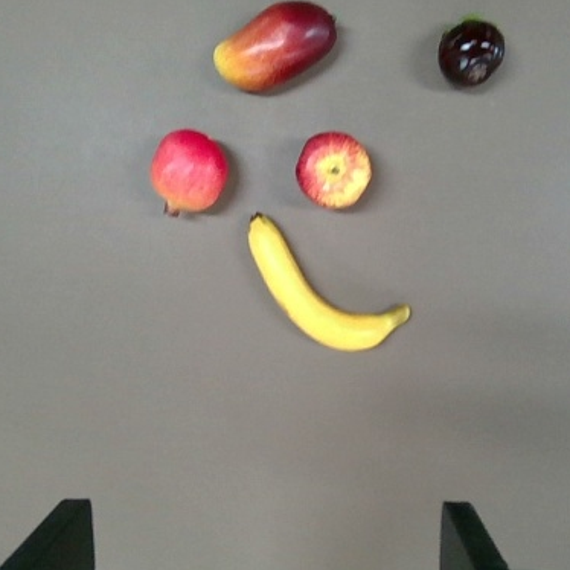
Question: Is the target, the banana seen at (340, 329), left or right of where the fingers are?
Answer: right

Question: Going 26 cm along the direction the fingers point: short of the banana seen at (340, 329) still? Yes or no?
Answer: yes

